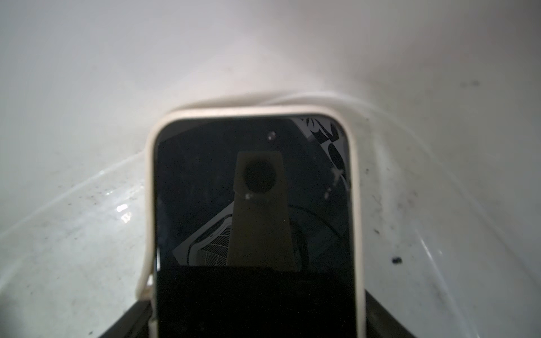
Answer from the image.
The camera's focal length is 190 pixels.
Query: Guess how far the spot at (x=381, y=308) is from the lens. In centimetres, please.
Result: 7 cm, roughly.
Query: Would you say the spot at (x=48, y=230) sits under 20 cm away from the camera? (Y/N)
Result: Y
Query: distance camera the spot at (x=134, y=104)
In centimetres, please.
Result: Depth: 9 cm.
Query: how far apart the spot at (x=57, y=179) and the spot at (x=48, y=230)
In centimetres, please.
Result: 3 cm or so.
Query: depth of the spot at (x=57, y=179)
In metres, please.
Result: That's 0.10 m.
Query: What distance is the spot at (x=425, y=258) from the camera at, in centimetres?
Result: Close to 10 cm.
